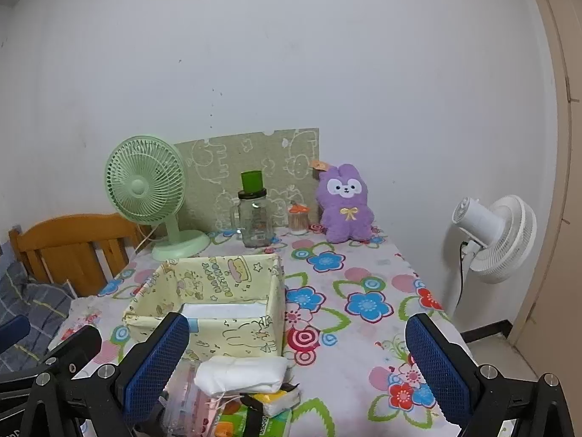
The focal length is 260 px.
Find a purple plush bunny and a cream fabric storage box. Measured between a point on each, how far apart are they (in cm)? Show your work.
Purple plush bunny: at (342, 190), depth ≈ 65.5 cm
Cream fabric storage box: at (201, 284), depth ≈ 41.3 cm
Difference in the image plane ≈ 34.2 cm
Depth difference = 65.5 - 41.3 = 24.2 cm
Distance = sqrt(difference in the image plane^2 + depth difference^2) = sqrt(34.2^2 + 24.2^2) = 41.9 cm
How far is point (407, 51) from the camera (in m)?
0.58
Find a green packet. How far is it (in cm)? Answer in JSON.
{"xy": [231, 421], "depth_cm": 21.8}
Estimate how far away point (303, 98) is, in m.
0.65
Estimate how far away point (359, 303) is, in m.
0.42
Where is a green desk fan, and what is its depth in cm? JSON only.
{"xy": [144, 169], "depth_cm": 48.7}
